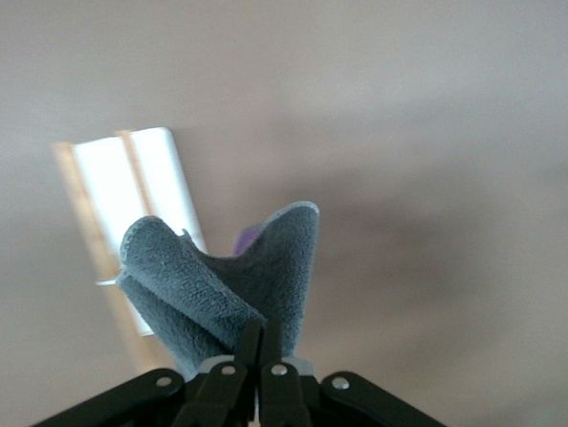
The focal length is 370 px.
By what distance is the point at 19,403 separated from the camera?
1.487 feet

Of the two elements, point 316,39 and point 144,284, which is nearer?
point 144,284

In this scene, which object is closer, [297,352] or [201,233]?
[201,233]

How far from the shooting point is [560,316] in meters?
0.62

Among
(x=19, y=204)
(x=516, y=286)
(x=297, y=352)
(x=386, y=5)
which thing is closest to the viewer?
(x=19, y=204)

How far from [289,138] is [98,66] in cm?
22.5

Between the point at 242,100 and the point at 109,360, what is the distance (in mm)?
364

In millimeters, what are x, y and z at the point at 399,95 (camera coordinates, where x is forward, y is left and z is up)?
(478, -149, 153)

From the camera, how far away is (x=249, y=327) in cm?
15.3

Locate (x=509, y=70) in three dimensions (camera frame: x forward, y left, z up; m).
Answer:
(0.504, -0.309, 0.196)

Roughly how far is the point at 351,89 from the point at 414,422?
16.79 inches

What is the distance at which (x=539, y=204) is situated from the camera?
560 millimetres

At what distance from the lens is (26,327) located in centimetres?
43.7

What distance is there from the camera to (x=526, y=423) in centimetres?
64.8

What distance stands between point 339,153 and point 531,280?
0.39 metres

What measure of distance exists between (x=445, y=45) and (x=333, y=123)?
0.18m

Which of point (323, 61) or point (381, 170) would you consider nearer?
point (323, 61)

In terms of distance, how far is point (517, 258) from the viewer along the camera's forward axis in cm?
57.2

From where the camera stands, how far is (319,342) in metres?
0.53

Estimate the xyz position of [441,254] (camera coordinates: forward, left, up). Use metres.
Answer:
(0.540, -0.231, -0.060)

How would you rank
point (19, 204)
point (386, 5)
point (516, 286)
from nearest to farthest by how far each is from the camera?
point (19, 204) < point (386, 5) < point (516, 286)

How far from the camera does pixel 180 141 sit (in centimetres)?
43.1

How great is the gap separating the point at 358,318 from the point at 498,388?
1.008ft
